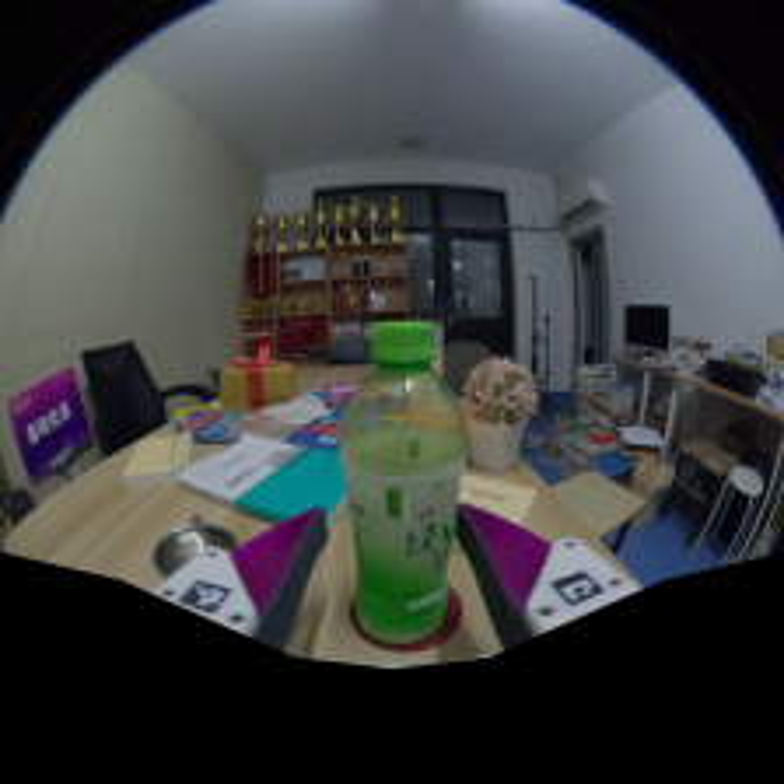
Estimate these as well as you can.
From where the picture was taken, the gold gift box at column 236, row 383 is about 0.702 m away.
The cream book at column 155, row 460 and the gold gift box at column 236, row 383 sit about 0.341 m from each other.
